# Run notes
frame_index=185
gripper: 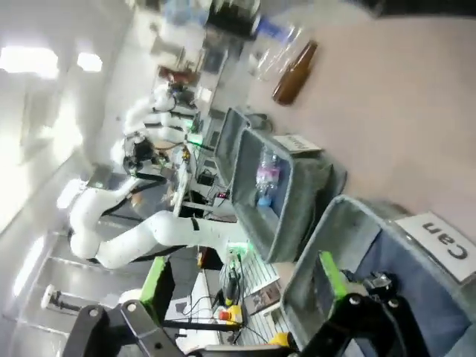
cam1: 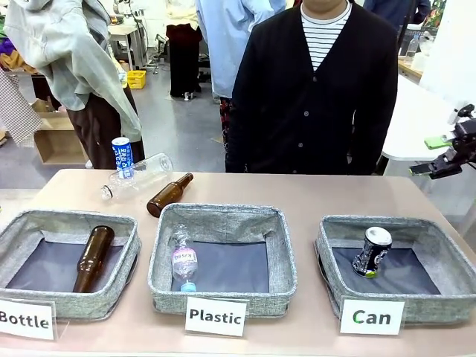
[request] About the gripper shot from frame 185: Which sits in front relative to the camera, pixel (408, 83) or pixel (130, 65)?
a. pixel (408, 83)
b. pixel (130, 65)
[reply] a.
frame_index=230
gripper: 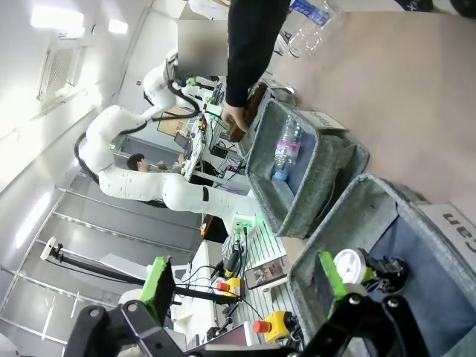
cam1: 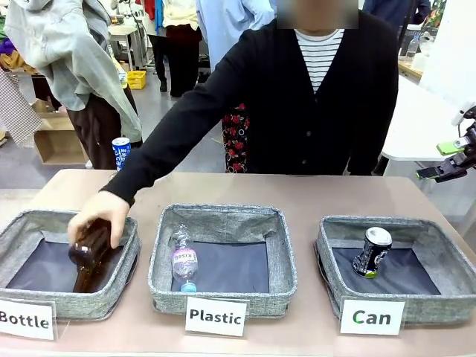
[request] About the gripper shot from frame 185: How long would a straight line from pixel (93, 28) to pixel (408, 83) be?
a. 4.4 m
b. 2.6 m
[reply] a.
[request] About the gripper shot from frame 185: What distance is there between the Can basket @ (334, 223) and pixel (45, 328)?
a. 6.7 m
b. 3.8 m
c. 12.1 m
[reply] b.
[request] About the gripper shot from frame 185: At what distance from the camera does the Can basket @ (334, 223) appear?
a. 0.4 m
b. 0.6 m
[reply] a.
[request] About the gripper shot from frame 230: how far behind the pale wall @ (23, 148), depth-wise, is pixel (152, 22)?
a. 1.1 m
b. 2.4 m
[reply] b.
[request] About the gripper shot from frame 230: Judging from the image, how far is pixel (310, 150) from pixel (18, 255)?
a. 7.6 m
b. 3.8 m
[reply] b.
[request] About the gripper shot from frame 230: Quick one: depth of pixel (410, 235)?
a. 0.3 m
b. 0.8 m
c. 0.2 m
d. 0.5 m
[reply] a.
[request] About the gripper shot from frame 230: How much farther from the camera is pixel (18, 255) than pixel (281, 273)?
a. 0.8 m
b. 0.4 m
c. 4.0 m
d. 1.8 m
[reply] d.
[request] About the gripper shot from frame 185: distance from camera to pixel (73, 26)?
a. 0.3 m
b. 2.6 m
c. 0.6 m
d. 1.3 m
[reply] b.
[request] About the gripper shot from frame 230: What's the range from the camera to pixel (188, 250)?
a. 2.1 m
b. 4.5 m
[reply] b.
